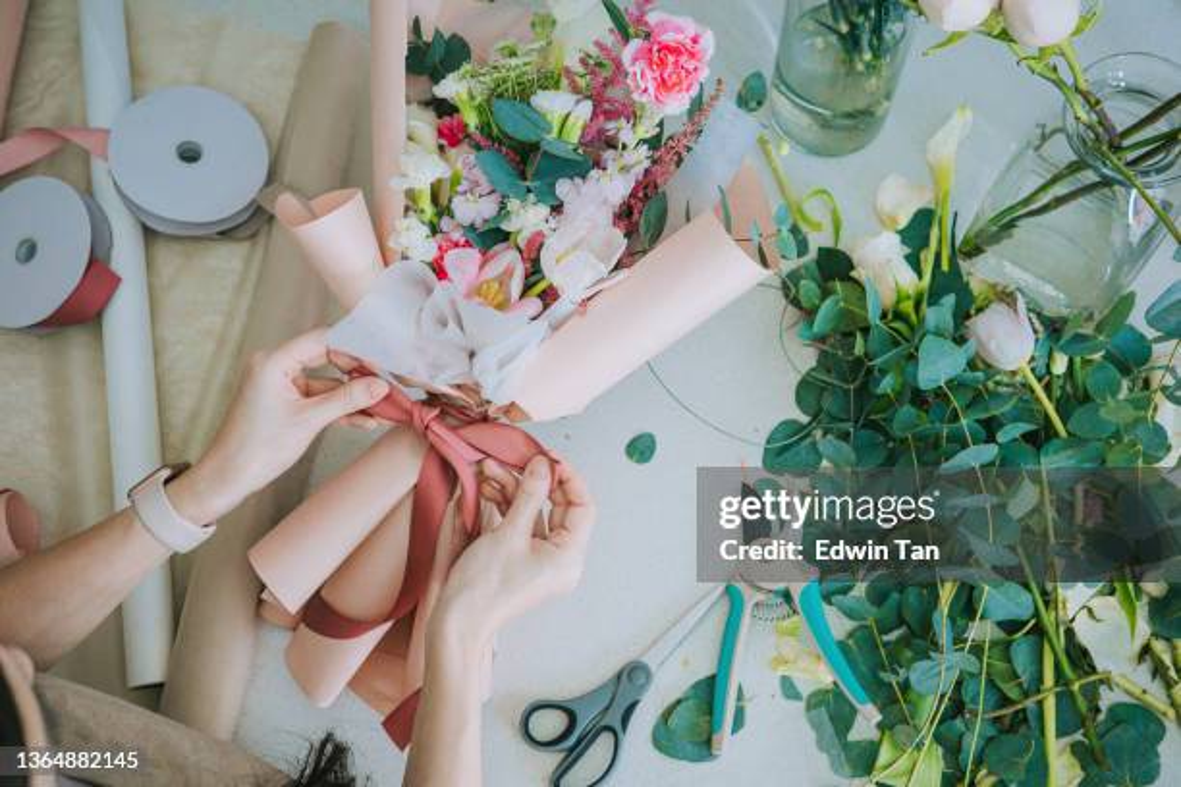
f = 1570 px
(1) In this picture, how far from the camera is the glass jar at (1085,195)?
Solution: It's roughly 1.12 m from the lens.
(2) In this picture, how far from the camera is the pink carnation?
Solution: It's roughly 0.97 m from the lens.
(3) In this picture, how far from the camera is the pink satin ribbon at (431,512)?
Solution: It's roughly 1.12 m from the lens.
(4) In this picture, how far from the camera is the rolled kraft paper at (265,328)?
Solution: It's roughly 1.23 m from the lens.
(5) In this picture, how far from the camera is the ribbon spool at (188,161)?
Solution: It's roughly 1.27 m from the lens.
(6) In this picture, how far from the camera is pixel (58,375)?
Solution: It's roughly 1.25 m from the lens.
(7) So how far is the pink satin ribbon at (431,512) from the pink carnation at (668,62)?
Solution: About 0.36 m.
